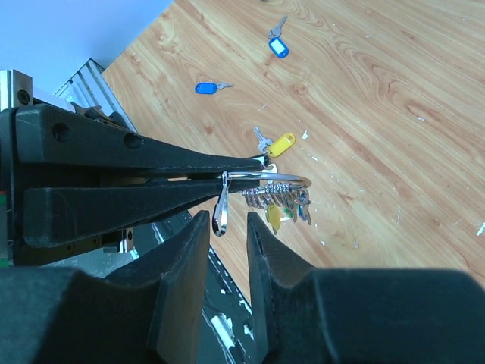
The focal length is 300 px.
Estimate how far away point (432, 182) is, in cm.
37.9
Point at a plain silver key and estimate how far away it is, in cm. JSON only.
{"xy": [275, 32], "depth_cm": 54.1}
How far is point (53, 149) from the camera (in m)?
0.11
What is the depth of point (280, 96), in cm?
50.0
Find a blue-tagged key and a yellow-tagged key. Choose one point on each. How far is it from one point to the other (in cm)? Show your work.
Blue-tagged key: pixel (278, 47), depth ≈ 52.4 cm
Yellow-tagged key: pixel (285, 142), depth ≈ 46.8 cm
Gap in the image plane ≈ 17.7 cm
Depth gap = 52.4 - 46.8 = 5.6 cm
Distance = √(gap in the image plane² + depth gap²) = √(17.7² + 5.6²) = 18.6 cm
